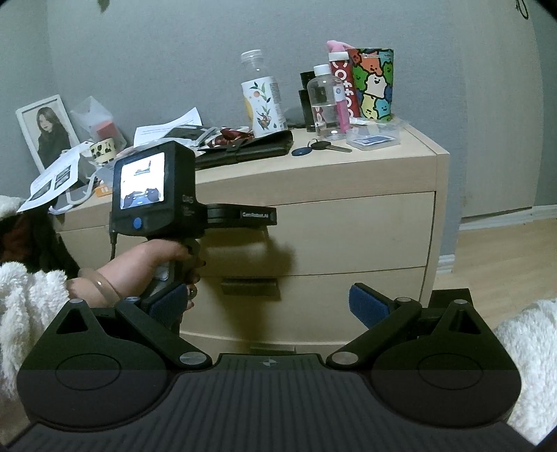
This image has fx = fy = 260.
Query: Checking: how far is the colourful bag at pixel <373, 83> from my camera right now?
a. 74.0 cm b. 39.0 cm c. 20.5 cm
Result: b
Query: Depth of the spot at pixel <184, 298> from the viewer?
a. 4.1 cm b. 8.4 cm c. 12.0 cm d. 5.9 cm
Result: c
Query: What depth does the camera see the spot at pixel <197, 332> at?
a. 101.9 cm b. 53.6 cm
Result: b
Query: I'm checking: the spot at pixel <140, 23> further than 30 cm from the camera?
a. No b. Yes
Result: b
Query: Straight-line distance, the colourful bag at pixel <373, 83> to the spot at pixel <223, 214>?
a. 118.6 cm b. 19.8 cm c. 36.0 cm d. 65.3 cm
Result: c
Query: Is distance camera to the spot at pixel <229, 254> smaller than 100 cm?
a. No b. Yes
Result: b
